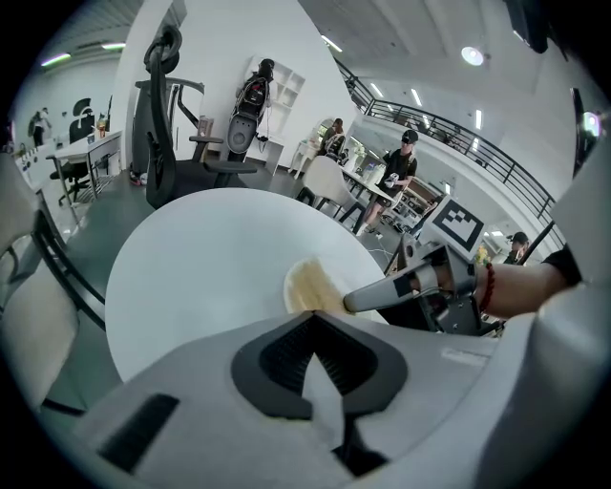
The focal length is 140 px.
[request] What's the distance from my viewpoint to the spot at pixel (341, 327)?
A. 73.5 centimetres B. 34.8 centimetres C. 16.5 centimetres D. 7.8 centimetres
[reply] D. 7.8 centimetres
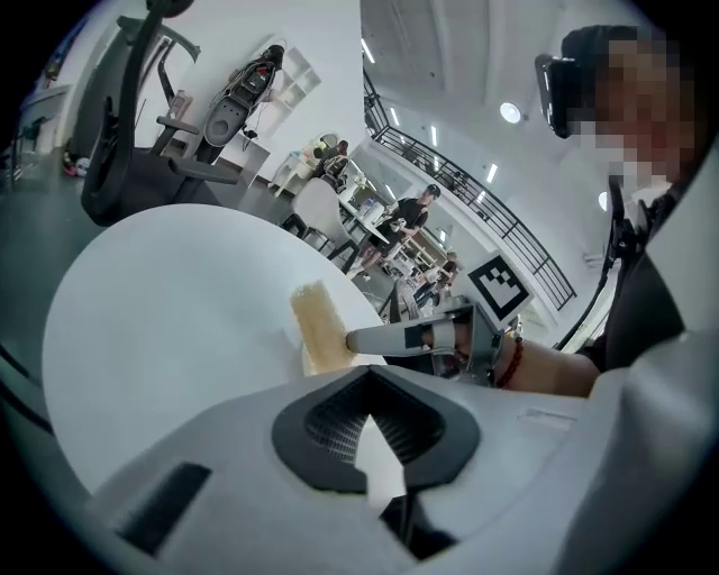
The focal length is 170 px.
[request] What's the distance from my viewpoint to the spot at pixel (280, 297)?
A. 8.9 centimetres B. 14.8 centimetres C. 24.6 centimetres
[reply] C. 24.6 centimetres
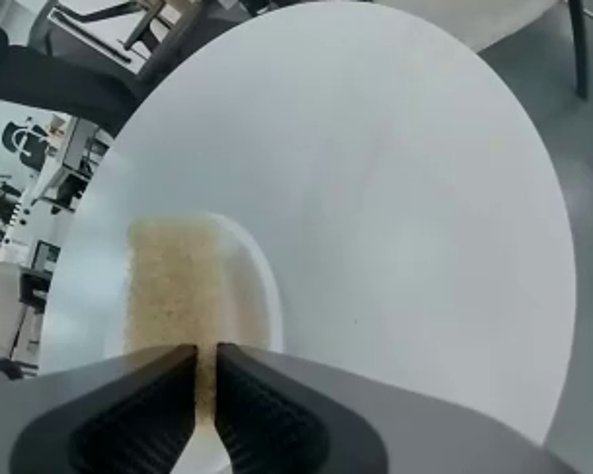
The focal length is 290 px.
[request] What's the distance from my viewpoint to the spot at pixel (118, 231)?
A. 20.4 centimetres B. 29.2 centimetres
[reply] B. 29.2 centimetres
